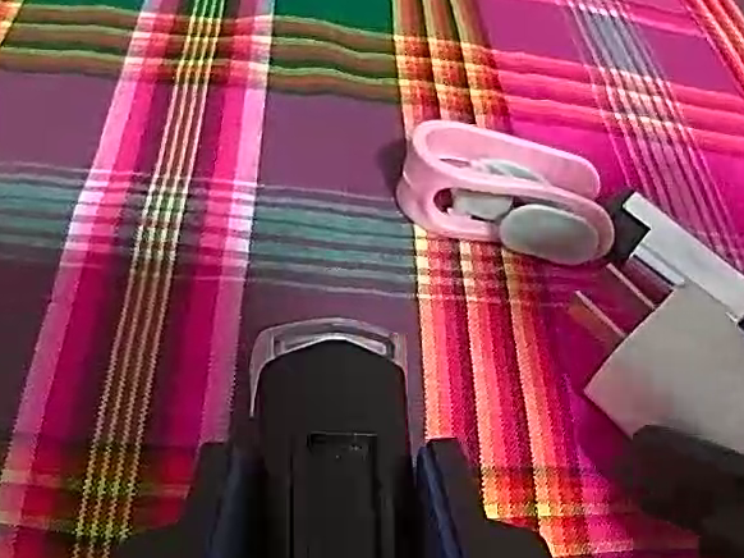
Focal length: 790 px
[request] Would the right arm have the shorter reach to the pink clip, if arms stood at the photo's left and right edges?
A) yes B) no
[reply] A)
[request] If this image were split down the middle into two tiles, which tile would lack the pink clip, right or left?
A) right B) left
[reply] B)
